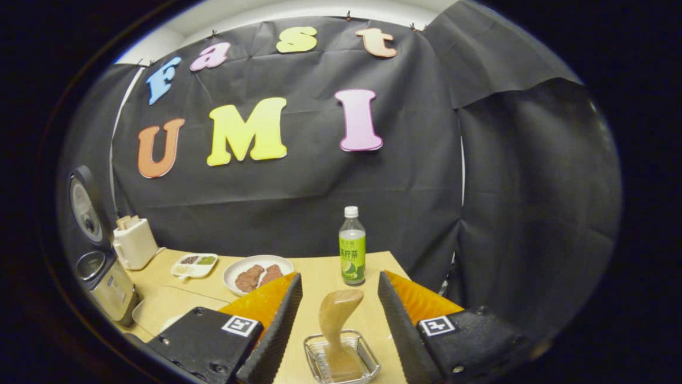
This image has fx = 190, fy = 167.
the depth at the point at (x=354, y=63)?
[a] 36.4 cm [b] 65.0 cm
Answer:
b
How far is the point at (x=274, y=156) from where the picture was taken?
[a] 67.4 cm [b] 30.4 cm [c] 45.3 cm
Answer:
a
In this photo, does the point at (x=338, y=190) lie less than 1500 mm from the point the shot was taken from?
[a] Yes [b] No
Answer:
a
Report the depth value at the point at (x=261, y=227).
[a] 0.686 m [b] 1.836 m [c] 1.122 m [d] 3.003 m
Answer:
a
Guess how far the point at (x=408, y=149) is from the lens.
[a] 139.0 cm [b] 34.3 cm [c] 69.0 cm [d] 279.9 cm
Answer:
c
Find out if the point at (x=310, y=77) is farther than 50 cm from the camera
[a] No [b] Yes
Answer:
b
